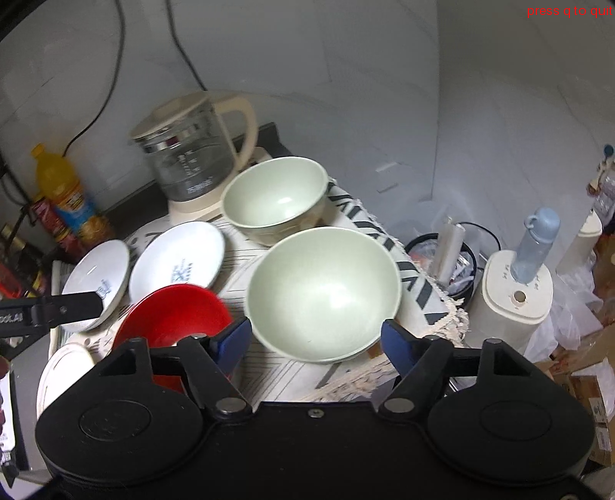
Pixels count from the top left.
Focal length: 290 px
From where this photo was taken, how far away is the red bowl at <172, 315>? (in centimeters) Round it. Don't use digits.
thirty-one centimetres

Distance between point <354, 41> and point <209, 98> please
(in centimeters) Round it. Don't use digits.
forty centimetres

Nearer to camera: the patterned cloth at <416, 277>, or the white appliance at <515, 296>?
the patterned cloth

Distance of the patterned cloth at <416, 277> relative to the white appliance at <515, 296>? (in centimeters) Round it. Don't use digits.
thirty-nine centimetres

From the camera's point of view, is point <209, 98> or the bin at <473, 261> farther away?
the bin at <473, 261>

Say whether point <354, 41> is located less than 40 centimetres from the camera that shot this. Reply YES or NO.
NO

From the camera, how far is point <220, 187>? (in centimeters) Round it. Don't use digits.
forty-five centimetres

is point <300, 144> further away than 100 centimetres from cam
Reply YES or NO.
NO

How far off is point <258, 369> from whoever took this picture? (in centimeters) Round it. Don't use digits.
thirty centimetres

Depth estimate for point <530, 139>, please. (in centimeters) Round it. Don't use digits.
fifty-four centimetres

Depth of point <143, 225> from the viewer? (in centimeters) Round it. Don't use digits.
fifty-one centimetres

